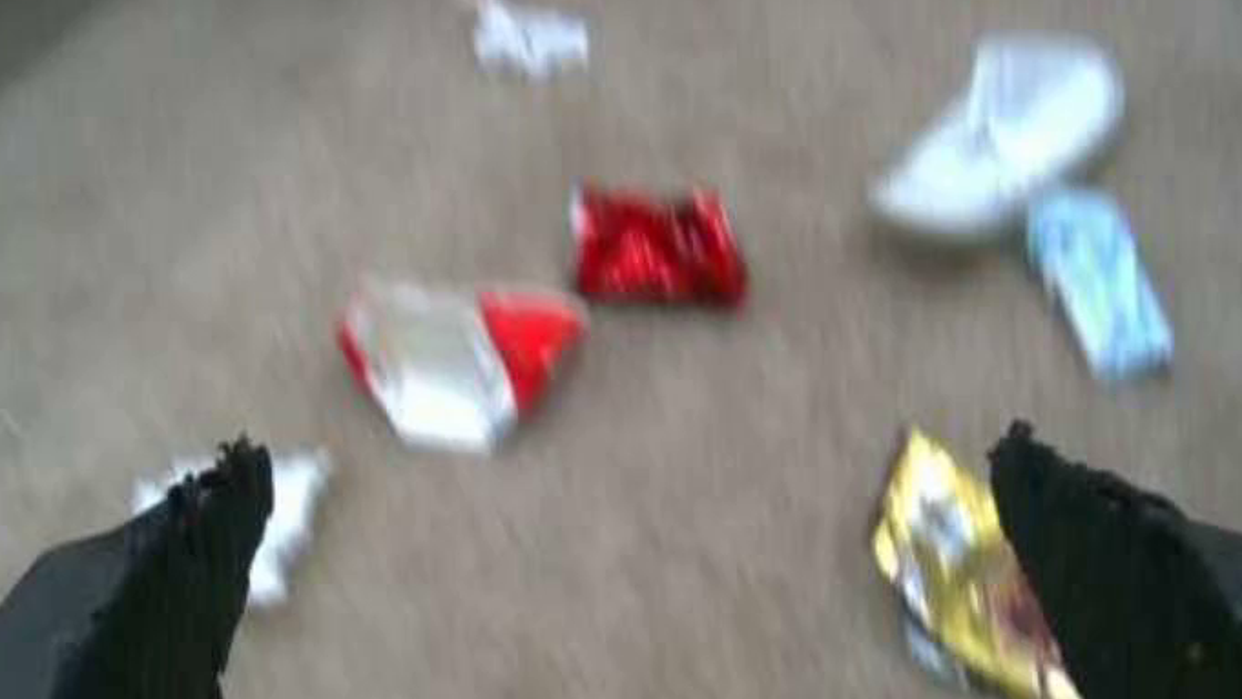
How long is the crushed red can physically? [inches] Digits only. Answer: 4.2
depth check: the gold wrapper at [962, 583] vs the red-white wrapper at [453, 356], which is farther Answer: red-white wrapper
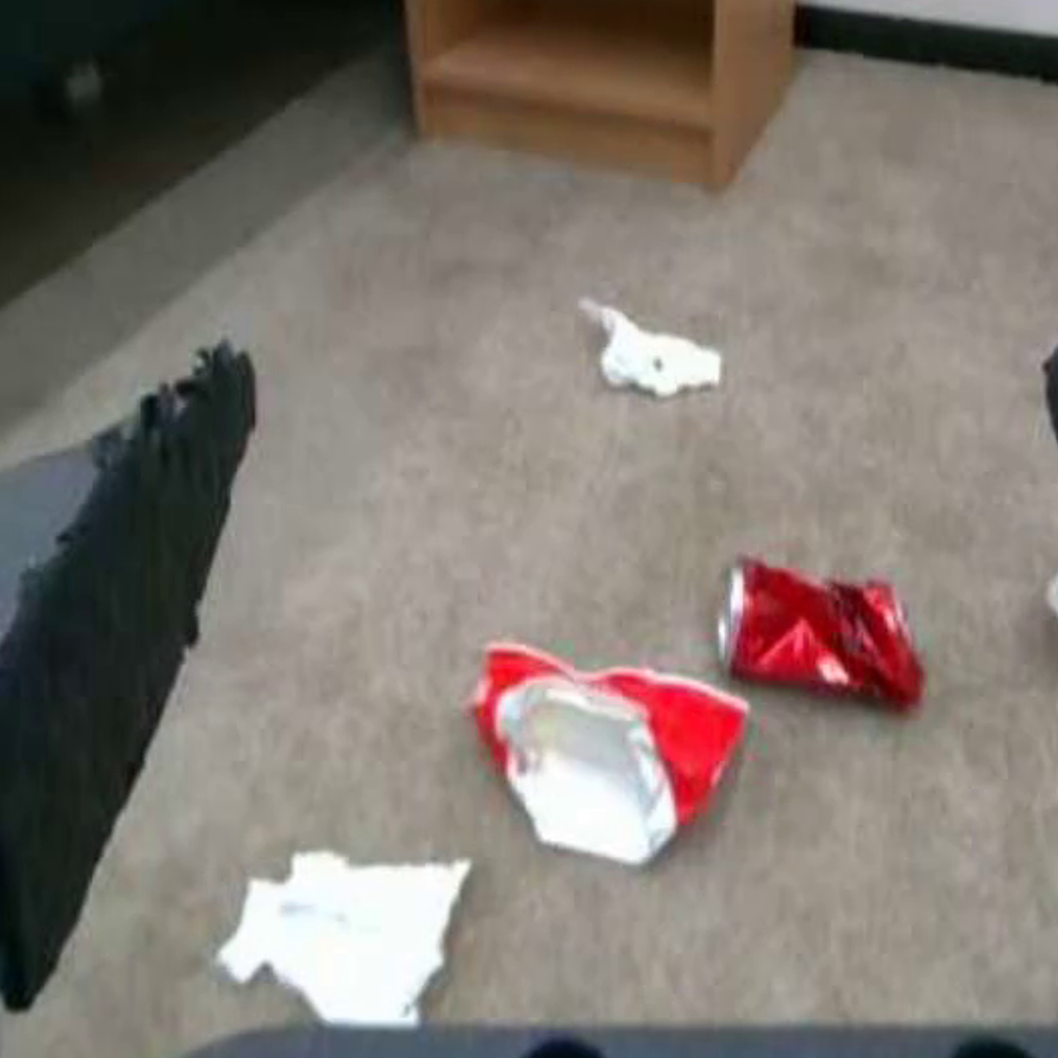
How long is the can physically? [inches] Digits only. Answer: 4.4
